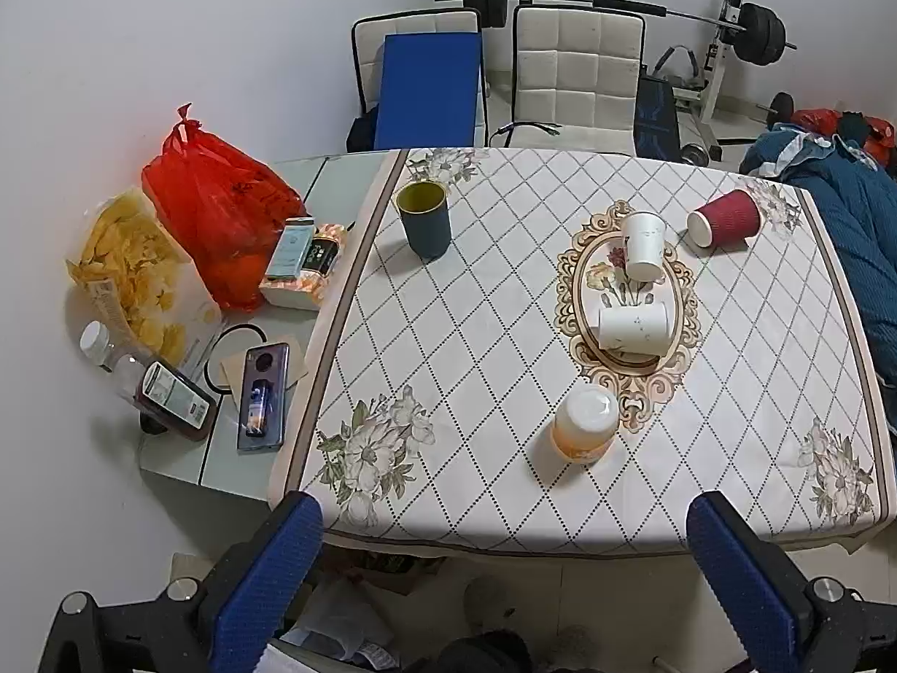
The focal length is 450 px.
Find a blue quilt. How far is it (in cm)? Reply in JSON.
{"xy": [865, 202], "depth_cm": 124.5}
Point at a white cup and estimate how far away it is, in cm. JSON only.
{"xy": [642, 228], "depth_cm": 61.0}
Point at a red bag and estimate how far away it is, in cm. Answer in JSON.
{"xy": [225, 205], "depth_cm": 55.1}
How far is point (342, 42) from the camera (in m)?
1.01
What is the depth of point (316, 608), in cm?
90.2
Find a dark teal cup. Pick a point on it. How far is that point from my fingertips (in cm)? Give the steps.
Where the fingertips would meet: pixel (501, 479), depth ~ 13.1 cm
Dark teal cup: pixel (424, 205), depth ~ 62.0 cm
Ahead = object depth - fingertip depth = 62.0 - 13.1 = 48.9 cm
Right of the fingertips ~ -11.4 cm
Down from the fingertips ~ -26.5 cm
Straight-line distance = sqrt(ahead**2 + right**2 + down**2) = sqrt(48.9**2 + (-11.4)**2 + (-26.5)**2) = 56.8 cm
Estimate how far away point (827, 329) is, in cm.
59.8
